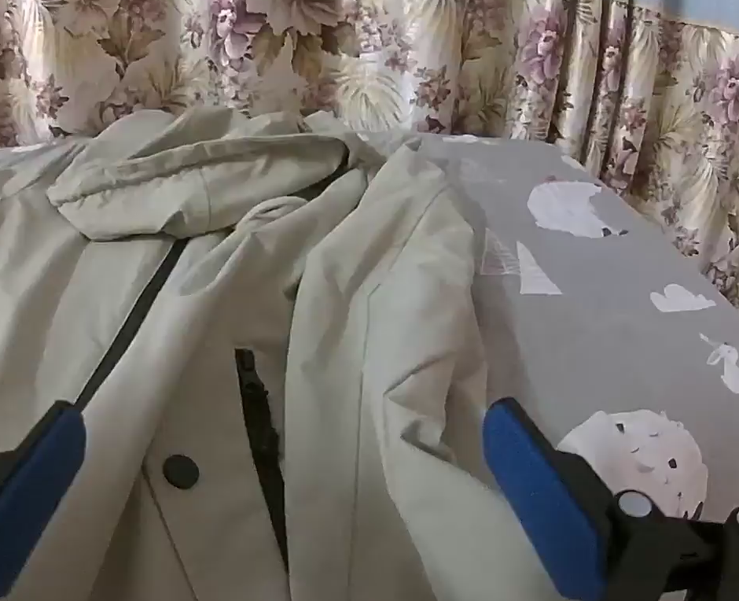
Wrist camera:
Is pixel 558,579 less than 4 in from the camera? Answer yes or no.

yes

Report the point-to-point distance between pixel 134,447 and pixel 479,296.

About 9.4 in.

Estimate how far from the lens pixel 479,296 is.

12.7 in or so.

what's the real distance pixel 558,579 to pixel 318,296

Looks like 7.9 in.

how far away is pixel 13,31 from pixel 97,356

Estimated: 24.3 in.

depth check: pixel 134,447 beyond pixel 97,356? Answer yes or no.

no

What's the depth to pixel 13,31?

Roughly 19.2 in from the viewpoint.

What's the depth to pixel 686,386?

Close to 10.5 in.

